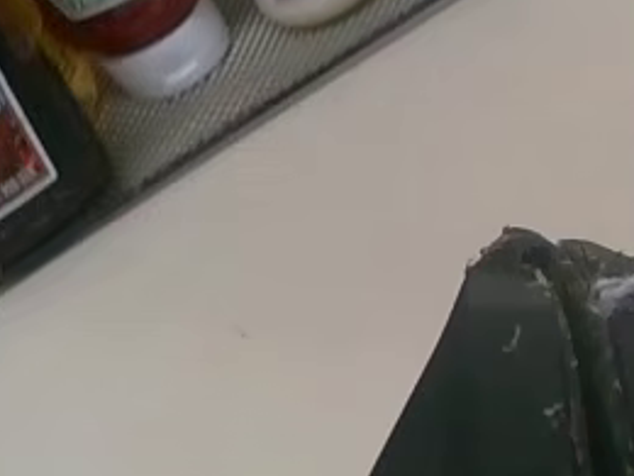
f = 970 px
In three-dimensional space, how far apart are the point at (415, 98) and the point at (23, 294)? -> ~16.1 centimetres
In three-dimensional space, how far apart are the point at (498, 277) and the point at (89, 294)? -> ~29.0 centimetres
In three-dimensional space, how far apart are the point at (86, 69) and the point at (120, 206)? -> ~7.2 centimetres
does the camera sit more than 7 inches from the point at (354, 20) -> yes
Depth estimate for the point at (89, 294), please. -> ~35.7 centimetres
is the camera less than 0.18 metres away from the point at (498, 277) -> yes
